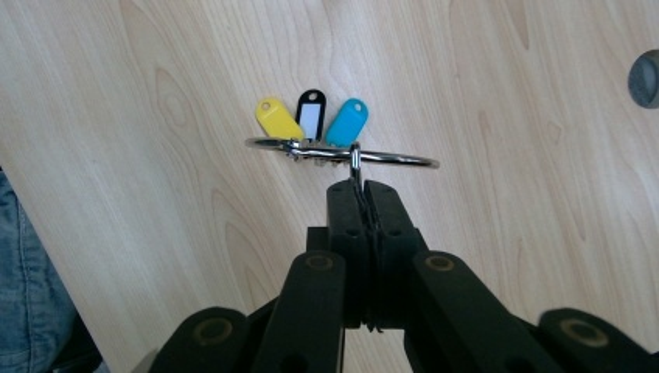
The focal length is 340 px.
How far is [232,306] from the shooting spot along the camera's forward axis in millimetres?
272

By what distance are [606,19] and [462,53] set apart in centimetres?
13.0

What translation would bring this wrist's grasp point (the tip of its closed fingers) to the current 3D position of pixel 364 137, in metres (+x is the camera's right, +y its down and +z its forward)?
(0.019, -0.045, 0.154)

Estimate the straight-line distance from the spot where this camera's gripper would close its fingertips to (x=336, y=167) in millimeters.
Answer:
157

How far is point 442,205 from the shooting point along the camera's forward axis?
0.925ft

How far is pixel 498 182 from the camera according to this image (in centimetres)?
28.6

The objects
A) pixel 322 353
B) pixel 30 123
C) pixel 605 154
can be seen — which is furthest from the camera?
pixel 605 154

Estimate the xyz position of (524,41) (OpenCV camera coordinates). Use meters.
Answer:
(0.160, -0.119, 0.274)

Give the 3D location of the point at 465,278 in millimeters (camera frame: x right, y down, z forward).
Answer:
(26, 18, 65)

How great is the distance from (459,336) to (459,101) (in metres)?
0.255

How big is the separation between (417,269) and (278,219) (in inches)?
8.17

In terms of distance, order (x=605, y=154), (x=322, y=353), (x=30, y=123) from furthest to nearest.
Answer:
(x=605, y=154)
(x=30, y=123)
(x=322, y=353)

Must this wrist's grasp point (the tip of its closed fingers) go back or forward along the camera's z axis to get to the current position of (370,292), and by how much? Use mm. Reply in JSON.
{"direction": "back", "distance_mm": 30}

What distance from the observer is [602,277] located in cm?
31.3

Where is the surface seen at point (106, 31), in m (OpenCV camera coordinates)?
(-0.157, -0.109, 0.237)

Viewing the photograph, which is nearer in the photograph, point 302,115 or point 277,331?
point 277,331

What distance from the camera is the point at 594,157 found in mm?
296

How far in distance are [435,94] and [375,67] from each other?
53 millimetres

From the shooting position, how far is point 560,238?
0.302 meters

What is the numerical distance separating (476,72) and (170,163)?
250 mm

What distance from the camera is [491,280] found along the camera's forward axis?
11.69 inches

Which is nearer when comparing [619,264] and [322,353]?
[322,353]

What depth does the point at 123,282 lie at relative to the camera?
0.259 m

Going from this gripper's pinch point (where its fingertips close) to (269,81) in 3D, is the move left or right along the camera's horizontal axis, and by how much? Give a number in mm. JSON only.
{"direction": "left", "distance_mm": 53}

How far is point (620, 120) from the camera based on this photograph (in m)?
0.294

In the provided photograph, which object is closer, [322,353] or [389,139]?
[322,353]
